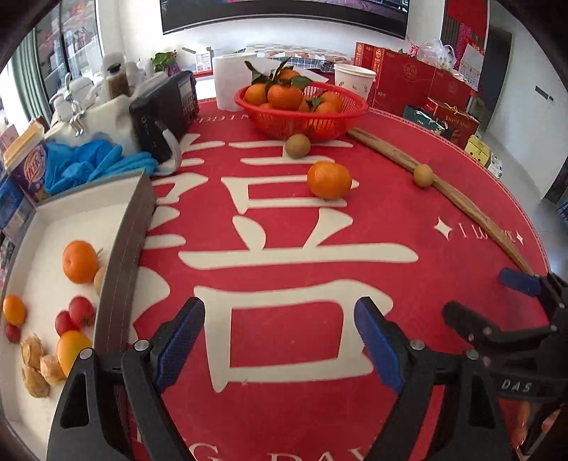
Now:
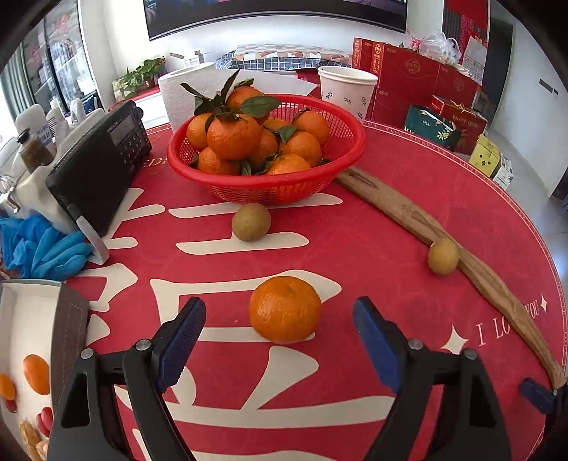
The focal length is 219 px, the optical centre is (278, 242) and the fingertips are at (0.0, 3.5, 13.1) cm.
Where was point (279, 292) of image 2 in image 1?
[328, 163]
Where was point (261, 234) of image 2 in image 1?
[304, 154]
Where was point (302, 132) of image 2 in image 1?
[326, 102]
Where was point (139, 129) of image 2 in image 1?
[193, 93]
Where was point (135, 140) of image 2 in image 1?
[192, 100]
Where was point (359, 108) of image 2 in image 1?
[363, 94]
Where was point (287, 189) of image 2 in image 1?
[323, 124]
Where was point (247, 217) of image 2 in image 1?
[295, 140]
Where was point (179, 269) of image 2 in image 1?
[245, 171]
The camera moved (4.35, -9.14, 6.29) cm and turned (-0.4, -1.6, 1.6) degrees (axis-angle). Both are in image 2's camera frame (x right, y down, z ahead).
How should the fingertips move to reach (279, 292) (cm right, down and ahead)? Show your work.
Match in image 1: (328, 163)
Lens distortion: small
Without the rotation = (328, 163) rotated by (0.4, 1.6, -1.6) degrees = (332, 159)
Disparity in y = 159 - 292 = -133 px
Pixels from centre = 159 - 242 = -83 px
Depth = (focal length * move down - pixels from centre * move ahead) / disparity = (219 * (-9.14) - (-83) * 6.29) / (-133) = (-2001.66 - (-522.07)) / (-133) = -1479.59 / (-133) = 11.1 cm
Right of the camera = (x - centre x) * depth / focal length = (279 - 278) * 11.1 / 219 = 0.1 cm
Down from the camera = (y - centre y) * depth / focal length = (292 - 242) * 11.1 / 219 = 2.5 cm
From the fingertips = (right, down, depth) - fingertips = (0.1, 2.5, 11.1) - (0.0, 3.5, 13.1) = (0.1, -1.0, -2.0) cm
Between the fingers? maybe
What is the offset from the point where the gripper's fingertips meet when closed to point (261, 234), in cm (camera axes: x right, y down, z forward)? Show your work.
Match in image 1: (304, 154)
Lens distortion: too large to triangulate
Depth ~ 15.1 cm
Right of the camera = (x - centre x) * depth / focal length = (261 - 278) * 15.1 / 219 = -1.2 cm
Down from the camera = (y - centre y) * depth / focal length = (234 - 242) * 15.1 / 219 = -0.6 cm
From the fingertips = (right, down, depth) - fingertips = (-1.2, -0.6, 15.1) - (0.0, 3.5, 13.1) = (-1.2, -4.1, 2.0) cm
Between the fingers? no
